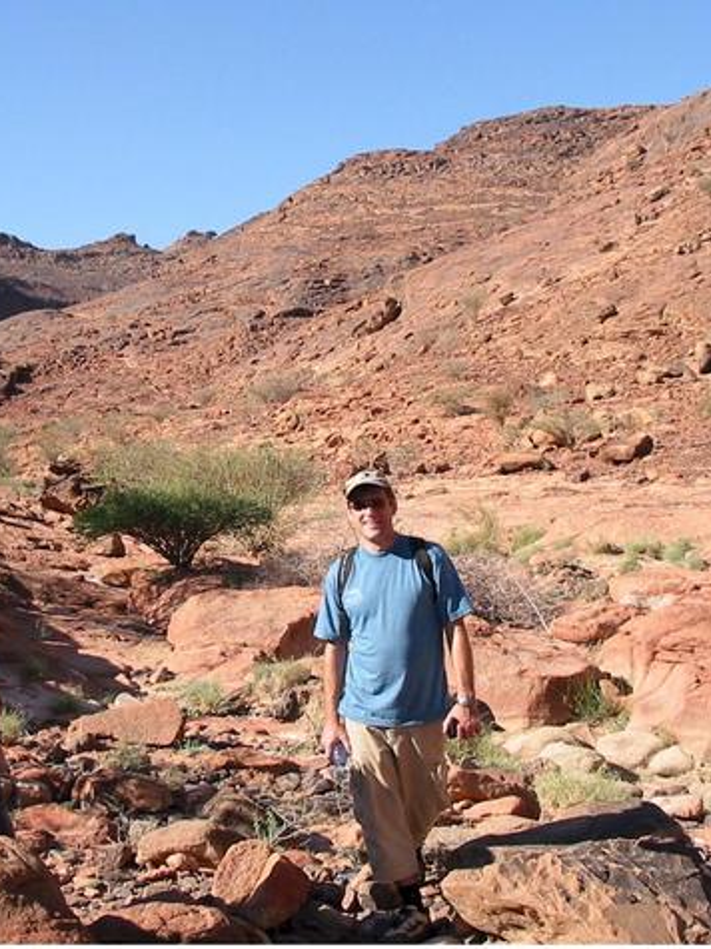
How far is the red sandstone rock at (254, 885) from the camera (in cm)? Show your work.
Endpoints: (221, 860), (300, 910)
Actual size ≈ 30.3 cm
Size in the image = √((300 − 221)² + (910 − 860)²) = 93 px
Focal length ≈ 1140 px
Depth = focal length × actual size ÷ size in the image = 1140 × 30.3 ÷ 93 = 371.4 cm
